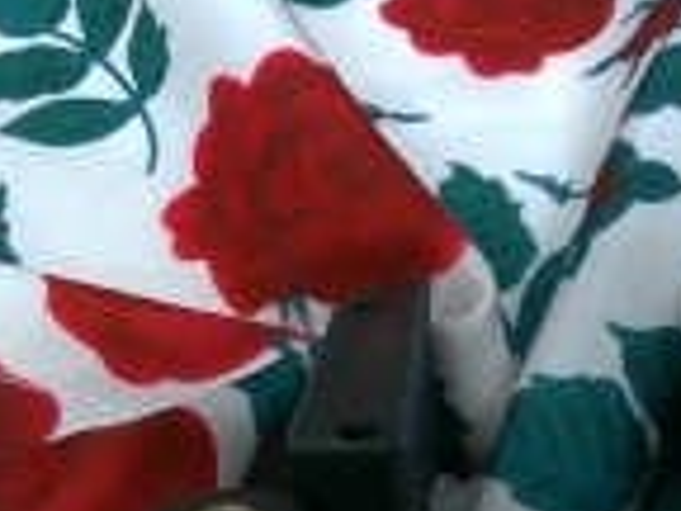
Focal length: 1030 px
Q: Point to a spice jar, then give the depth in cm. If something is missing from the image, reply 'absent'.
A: absent
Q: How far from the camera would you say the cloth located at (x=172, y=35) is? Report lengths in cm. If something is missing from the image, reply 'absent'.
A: 13.6 cm
